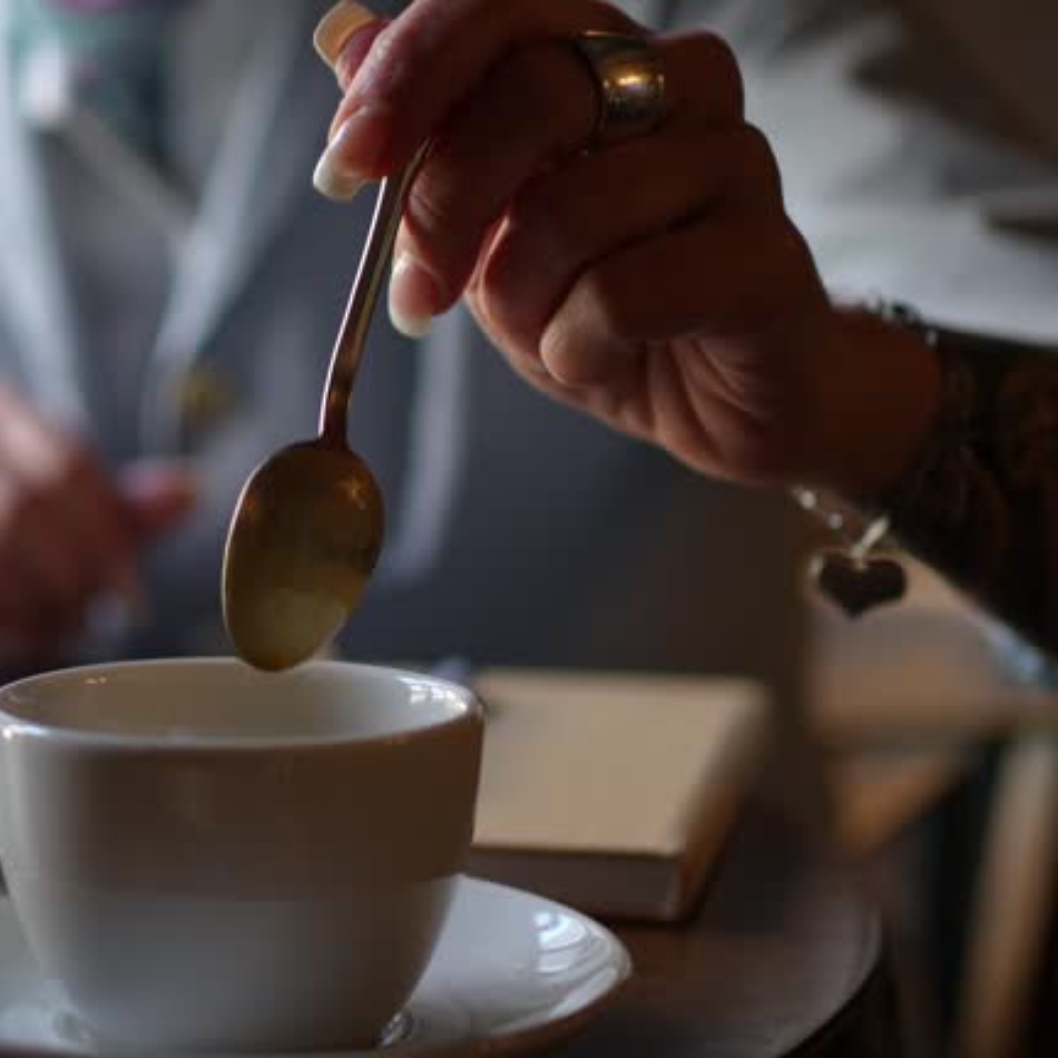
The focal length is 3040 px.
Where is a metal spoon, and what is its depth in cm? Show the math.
Location: (312, 498)
Opposite edges: (268, 664), (420, 150)
Span in the image = √((420 - 268)² + (664 - 150)²) = 536 px
True span ≈ 10.0 cm
Distance = focal length × true span / span in the image = 3040 × 10.0 / 536 = 56.7 cm
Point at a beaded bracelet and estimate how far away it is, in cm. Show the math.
Location: (873, 527)
Opposite edges: (843, 611), (934, 329)
Span in the image = √((934 - 843)² + (611 - 329)²) = 296 px
True span ≈ 6.6 cm
Distance = focal length × true span / span in the image = 3040 × 6.6 / 296 = 67.8 cm
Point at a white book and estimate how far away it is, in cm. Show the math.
Location: (613, 784)
Opposite edges: (478, 814), (762, 750)
Span in the image = √((762 - 478)² + (814 - 750)²) = 291 px
True span ≈ 6.5 cm
Distance = focal length × true span / span in the image = 3040 × 6.5 / 291 = 67.9 cm
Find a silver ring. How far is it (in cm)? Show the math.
Location: (623, 84)
Opposite edges: (613, 35), (635, 135)
Span in the image = √((635 - 613)² + (135 - 35)²) = 102 px
True span ≈ 2.0 cm
Distance = focal length × true span / span in the image = 3040 × 2.0 / 102 = 59.6 cm
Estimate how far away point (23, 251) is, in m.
1.133
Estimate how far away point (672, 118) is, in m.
0.590
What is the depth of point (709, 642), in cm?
108.2
